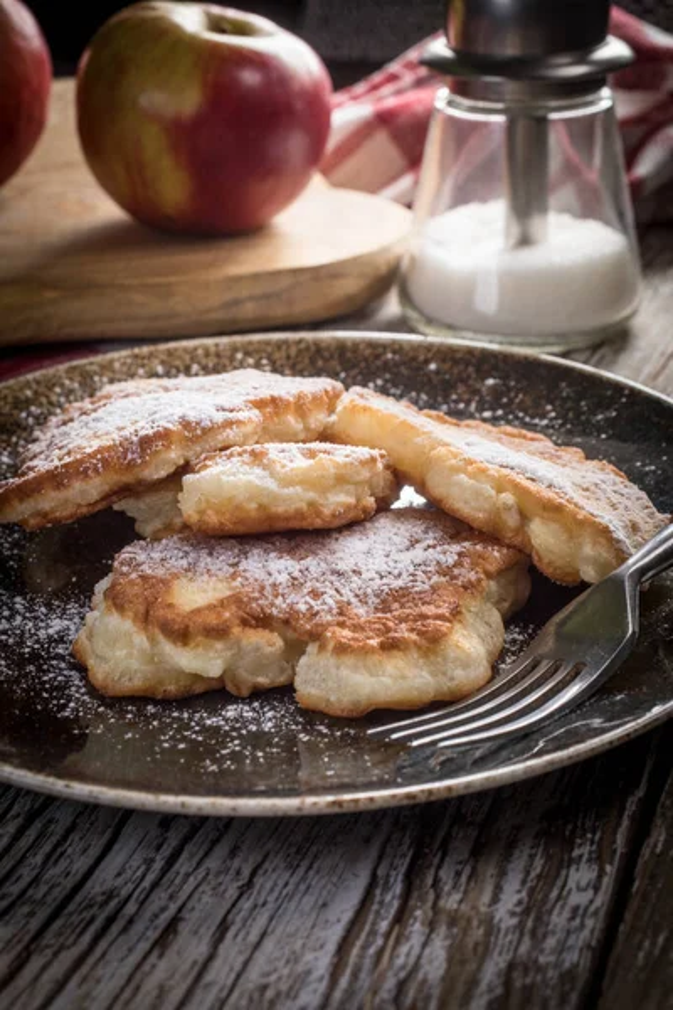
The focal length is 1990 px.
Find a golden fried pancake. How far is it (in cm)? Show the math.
Position in the image: (307, 613)
Opposite edges: (78, 637), (525, 596)
Size in pixels = √((525 - 78)² + (637 - 596)²) = 449 px
Real size ≈ 10.5 cm
Depth = focal length · real size / size in pixels = 1990 · 10.5 / 449 = 46.5 cm
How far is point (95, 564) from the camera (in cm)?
53.1
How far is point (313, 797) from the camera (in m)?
0.407
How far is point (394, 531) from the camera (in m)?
0.495
